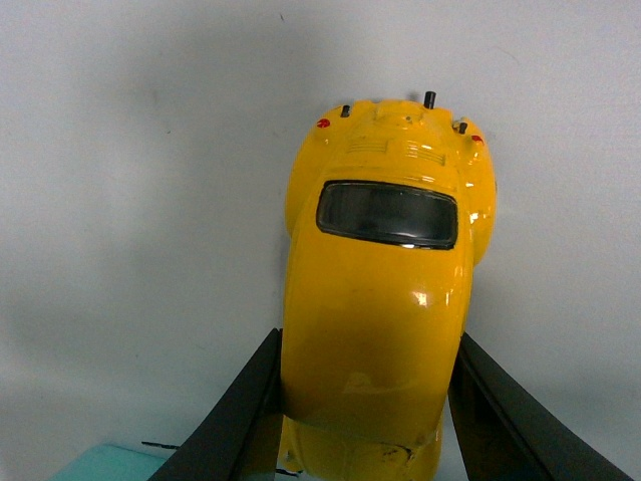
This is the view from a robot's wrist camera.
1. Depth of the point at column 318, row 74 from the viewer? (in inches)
4.2 inches.
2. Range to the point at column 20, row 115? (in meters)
0.137 meters.
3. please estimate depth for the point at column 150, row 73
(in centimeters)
11.9 centimeters.
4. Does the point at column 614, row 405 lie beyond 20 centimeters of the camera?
No.
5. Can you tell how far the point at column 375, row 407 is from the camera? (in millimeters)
76 millimeters.
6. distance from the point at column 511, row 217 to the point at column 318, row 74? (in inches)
2.4 inches.
